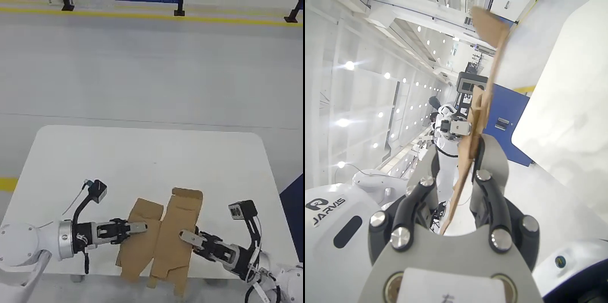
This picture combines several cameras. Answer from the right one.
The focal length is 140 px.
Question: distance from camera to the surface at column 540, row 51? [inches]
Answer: Measured from the camera, the surface at column 540, row 51 is 81.9 in away.

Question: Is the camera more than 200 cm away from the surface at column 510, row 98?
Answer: No

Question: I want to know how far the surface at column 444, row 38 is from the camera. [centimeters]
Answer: The range from the camera to the surface at column 444, row 38 is 584.2 cm.

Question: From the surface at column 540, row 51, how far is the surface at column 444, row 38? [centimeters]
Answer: distance from the surface at column 540, row 51 to the surface at column 444, row 38 is roughly 551.8 cm

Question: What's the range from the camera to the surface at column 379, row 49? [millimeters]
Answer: The surface at column 379, row 49 sits 3894 mm from the camera.

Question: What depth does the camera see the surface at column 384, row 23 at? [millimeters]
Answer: The camera is separated from the surface at column 384, row 23 by 3203 mm.

